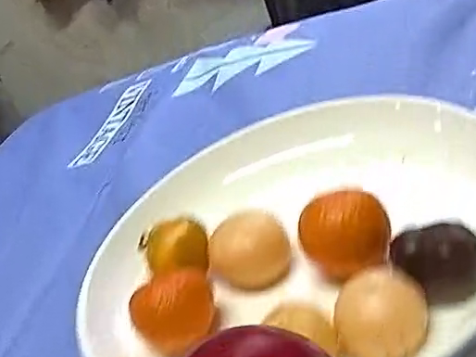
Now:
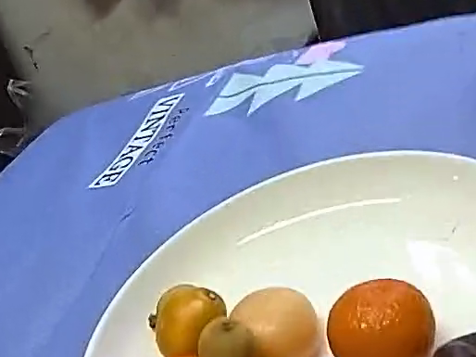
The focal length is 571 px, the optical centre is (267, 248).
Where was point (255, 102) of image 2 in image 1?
[218, 80]
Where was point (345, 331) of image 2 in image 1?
[313, 233]
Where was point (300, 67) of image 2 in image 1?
[258, 47]
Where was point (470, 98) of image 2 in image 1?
[414, 58]
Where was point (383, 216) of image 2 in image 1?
[340, 154]
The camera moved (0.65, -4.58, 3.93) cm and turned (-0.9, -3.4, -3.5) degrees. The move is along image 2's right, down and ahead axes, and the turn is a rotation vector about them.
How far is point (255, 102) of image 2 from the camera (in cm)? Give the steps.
In image 1: (218, 80)
Lens distortion: too large to triangulate
Estimated depth ≈ 54.1 cm
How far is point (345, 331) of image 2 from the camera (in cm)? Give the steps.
In image 1: (313, 233)
Lens distortion: small
Without the rotation = (313, 233) rotated by (0.9, 3.4, 3.5) degrees = (348, 228)
Parallax in y = 228 - 331 = -103 px
Pixels from centre = 228 - 248 = -20 px
Depth = (focal length * move down - pixels from centre * move ahead) / parallax = (571 * (-4.58) - (-20) * 3.93) / (-103) = (-2615.18 - (-78.6)) / (-103) = -2536.58 / (-103) = 24.6 cm
